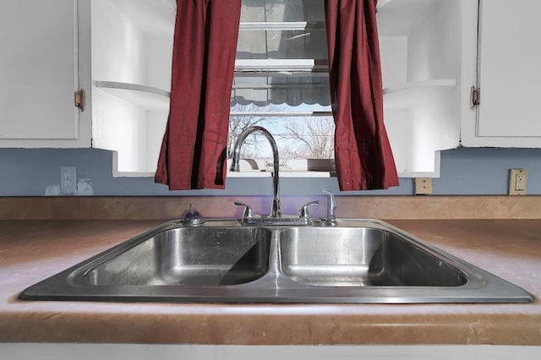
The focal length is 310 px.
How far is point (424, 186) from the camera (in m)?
1.336
